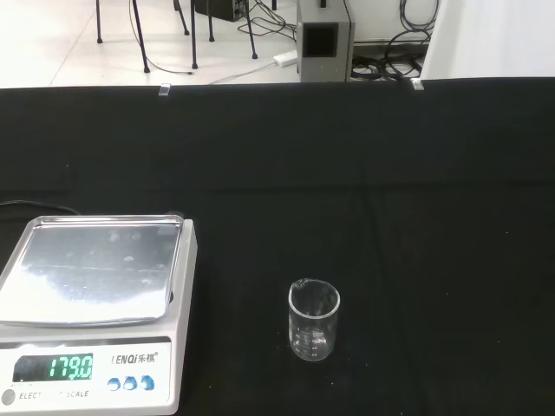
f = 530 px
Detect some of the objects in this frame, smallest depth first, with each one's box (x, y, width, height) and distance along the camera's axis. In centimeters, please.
silver electronic scale: [0, 216, 197, 200], 53.5 cm
glass beaker: [289, 279, 51, 82], 57.3 cm
gray metal box: [297, 0, 58, 82], 209.1 cm
black cable: [351, 0, 89, 81], 247.0 cm
white power strip: [274, 49, 23, 19], 255.9 cm
black cable: [238, 0, 59, 42], 295.9 cm

